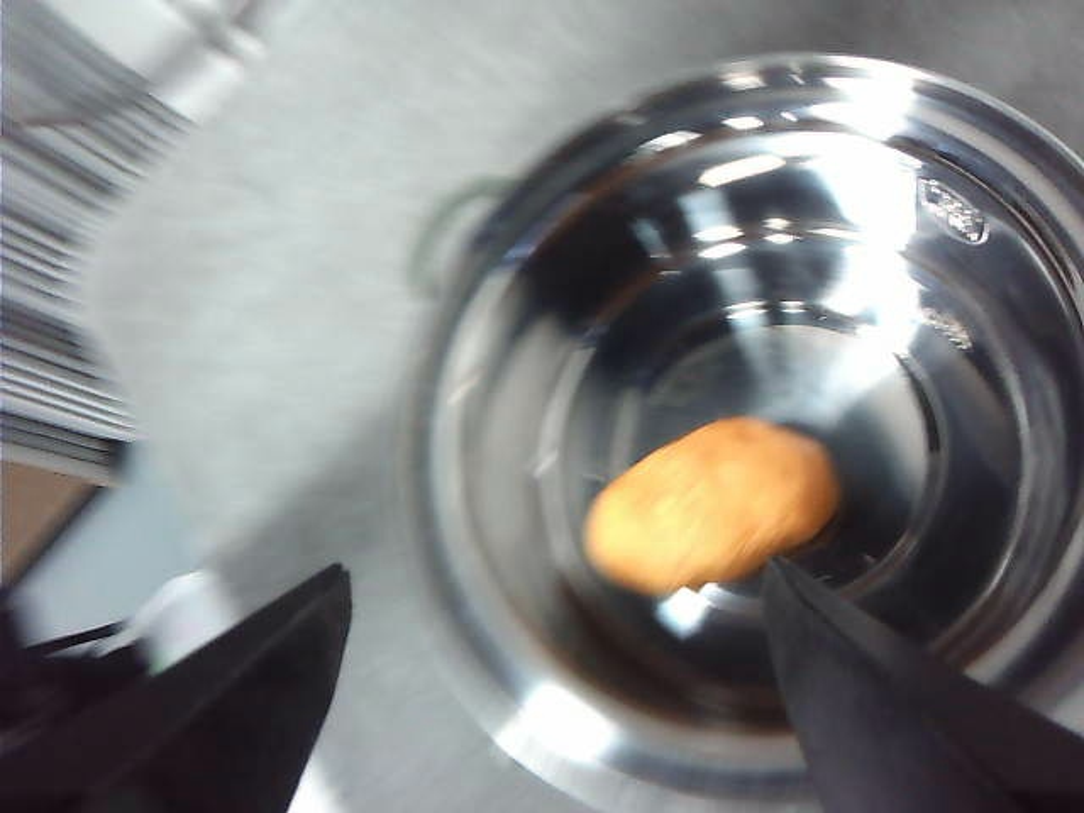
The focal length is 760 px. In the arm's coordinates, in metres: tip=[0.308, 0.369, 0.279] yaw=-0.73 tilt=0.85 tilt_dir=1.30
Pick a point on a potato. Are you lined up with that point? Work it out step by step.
Potato: pixel (712, 503)
Spot straight below the gripper: (808, 662)
Gap right in the picture ~ -0.010 m
Gap up in the picture ~ 0.046 m
Picture right, in the arm's axes = (cos(yaw), sin(yaw)) = (cos(-0.73), sin(-0.73)) = (0.745, -0.667)
Picture up, in the arm's axes = (-sin(yaw), cos(yaw)) = (0.667, 0.745)
Move = gap right * picture right + gap up * picture up = -0.010 * (0.745, -0.667) + 0.046 * (0.667, 0.745) = (0.023, 0.041) m
Goal = tip + move = (0.308, 0.369) + (0.023, 0.041) = (0.331, 0.410) m
Length of the move = sqrt(0.023**2 + 0.041**2) = 0.047 m
Lined up (within 0.02 m)? 0.047 >= 0.02, so no
